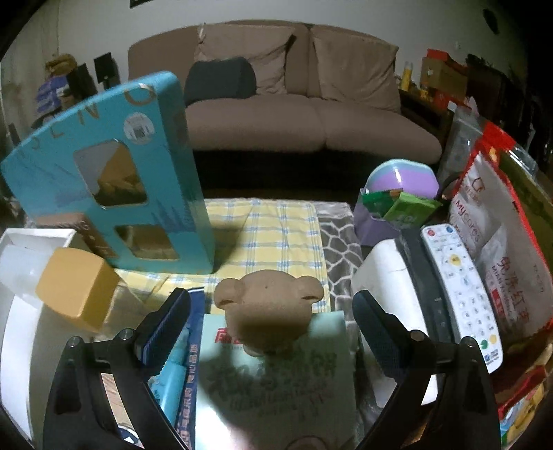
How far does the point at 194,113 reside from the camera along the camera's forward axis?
73.1 cm

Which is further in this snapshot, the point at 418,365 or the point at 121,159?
the point at 121,159

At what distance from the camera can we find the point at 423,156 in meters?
0.747

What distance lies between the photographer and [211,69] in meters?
0.832

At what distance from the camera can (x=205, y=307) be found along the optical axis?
0.218 meters

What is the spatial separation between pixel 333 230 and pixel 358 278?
0.116m

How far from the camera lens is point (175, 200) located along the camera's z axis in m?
0.166

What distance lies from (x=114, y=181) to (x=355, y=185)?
89.7cm

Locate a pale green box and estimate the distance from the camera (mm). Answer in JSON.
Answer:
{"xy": [277, 381], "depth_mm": 145}

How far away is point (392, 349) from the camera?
63mm

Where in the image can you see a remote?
(460, 287)

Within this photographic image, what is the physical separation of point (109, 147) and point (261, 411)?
0.238 meters

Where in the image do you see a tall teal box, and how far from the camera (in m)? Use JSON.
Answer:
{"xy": [114, 180], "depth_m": 0.141}

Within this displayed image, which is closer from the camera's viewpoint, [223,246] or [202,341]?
[202,341]

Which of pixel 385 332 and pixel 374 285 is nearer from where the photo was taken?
pixel 385 332

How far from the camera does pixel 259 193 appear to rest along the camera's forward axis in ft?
2.775

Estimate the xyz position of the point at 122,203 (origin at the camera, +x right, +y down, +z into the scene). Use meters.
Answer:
(-0.139, -0.025, 0.162)

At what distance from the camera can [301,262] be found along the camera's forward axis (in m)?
0.280

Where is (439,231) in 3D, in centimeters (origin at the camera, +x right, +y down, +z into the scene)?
(15.5, 0.2, 15.2)
